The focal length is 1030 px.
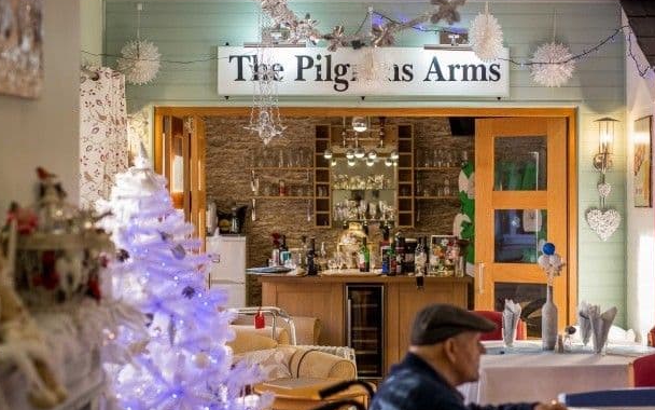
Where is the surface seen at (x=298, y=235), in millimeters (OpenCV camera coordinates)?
(-377, 407, 13605)

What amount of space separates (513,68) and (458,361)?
516 cm

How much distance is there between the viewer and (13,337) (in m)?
2.53

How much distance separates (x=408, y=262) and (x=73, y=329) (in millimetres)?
7390

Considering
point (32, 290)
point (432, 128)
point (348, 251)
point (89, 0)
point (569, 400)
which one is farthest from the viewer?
point (432, 128)

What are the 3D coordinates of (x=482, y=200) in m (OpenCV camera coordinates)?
(1.31, -0.04, 8.66)

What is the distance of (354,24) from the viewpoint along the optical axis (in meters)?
8.17

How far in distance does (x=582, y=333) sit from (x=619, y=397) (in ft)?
6.01

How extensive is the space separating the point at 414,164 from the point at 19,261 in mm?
10576

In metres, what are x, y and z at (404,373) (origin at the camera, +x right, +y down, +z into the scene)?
(0.25, 0.55, 3.34)

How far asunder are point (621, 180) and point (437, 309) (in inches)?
204

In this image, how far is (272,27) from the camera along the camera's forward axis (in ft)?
26.8

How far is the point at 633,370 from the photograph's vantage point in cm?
462

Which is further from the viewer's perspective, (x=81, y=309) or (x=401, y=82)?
(x=401, y=82)

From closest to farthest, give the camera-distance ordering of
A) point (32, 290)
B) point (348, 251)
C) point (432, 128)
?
1. point (32, 290)
2. point (348, 251)
3. point (432, 128)

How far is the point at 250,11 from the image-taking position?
825 centimetres

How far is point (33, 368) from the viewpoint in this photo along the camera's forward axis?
2548 mm

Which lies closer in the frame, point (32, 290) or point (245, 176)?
point (32, 290)

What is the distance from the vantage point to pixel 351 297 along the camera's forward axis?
32.2 feet

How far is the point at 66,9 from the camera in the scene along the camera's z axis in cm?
403

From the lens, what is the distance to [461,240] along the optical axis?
10344mm

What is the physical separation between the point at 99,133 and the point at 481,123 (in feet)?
10.7

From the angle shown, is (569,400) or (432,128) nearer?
(569,400)
